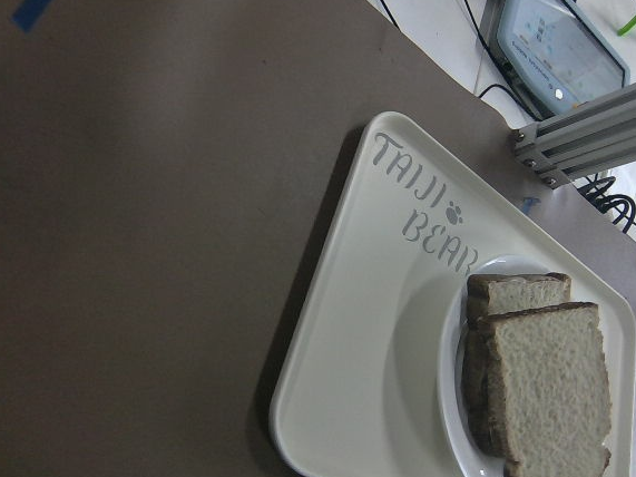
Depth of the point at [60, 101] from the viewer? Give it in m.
0.270 m
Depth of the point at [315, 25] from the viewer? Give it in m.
0.380 m
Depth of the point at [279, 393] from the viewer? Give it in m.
0.295 m
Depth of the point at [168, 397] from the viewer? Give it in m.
0.271 m
